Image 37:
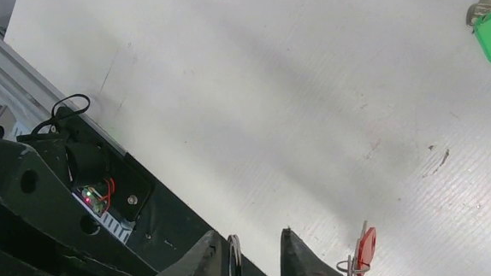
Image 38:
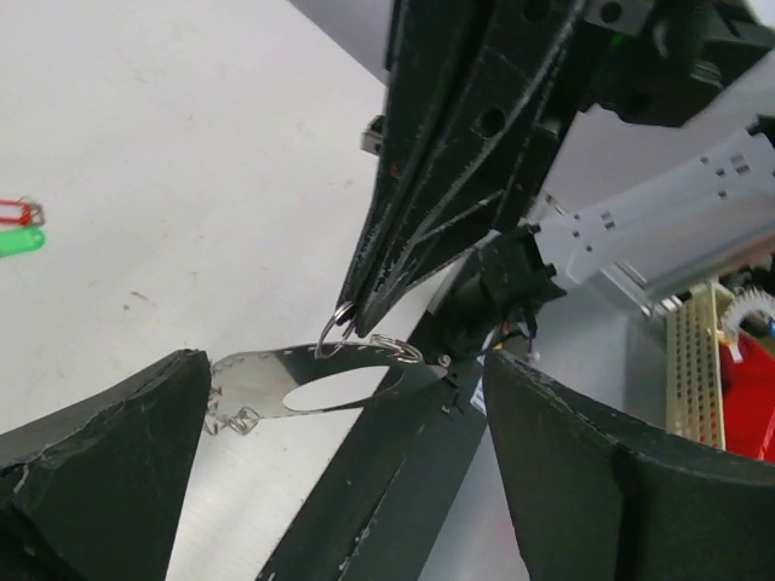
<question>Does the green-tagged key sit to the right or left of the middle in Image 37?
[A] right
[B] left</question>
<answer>A</answer>
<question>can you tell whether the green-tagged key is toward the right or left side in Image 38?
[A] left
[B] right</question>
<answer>A</answer>
